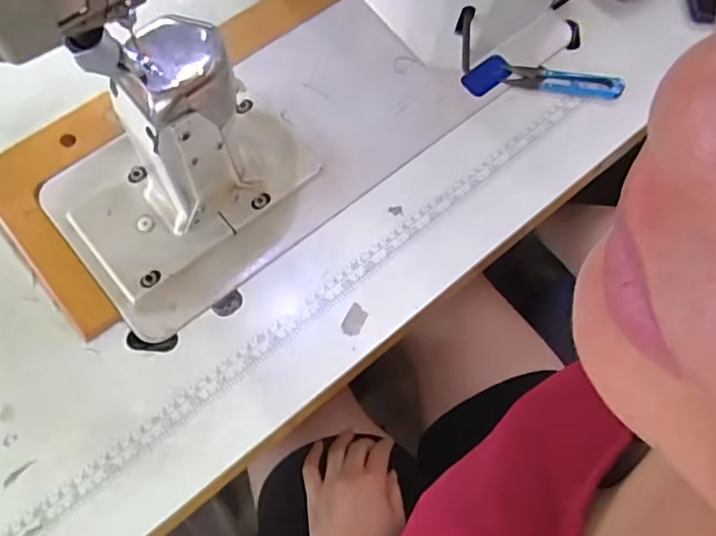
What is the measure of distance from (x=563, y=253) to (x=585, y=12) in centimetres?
26.7

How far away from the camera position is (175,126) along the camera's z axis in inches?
18.78

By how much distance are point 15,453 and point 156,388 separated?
11.3 centimetres

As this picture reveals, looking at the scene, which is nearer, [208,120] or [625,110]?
[208,120]

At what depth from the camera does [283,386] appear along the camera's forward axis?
45.5cm

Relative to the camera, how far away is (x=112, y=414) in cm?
44.8

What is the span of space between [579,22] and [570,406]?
1.500 ft

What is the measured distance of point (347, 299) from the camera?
0.48m

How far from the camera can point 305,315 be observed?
18.73 inches

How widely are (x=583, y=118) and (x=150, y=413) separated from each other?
475mm

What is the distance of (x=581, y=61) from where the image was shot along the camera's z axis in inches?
23.13

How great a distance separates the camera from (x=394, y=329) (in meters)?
0.47

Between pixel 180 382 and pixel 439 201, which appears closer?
pixel 180 382

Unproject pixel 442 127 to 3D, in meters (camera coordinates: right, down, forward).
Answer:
(0.084, -0.141, 0.569)

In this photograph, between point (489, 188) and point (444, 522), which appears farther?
point (489, 188)

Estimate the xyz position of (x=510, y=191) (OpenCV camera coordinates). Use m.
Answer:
(0.142, -0.072, 0.530)

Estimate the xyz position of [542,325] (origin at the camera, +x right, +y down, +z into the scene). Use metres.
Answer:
(0.337, 0.106, 1.041)

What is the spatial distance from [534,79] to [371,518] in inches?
17.79

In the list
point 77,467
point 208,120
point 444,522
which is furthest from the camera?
point 208,120

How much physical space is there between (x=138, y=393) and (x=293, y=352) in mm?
127

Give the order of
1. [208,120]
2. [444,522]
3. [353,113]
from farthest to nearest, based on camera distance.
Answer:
1. [353,113]
2. [208,120]
3. [444,522]

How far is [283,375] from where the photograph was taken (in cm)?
45.8

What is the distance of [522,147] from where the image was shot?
1.792 feet
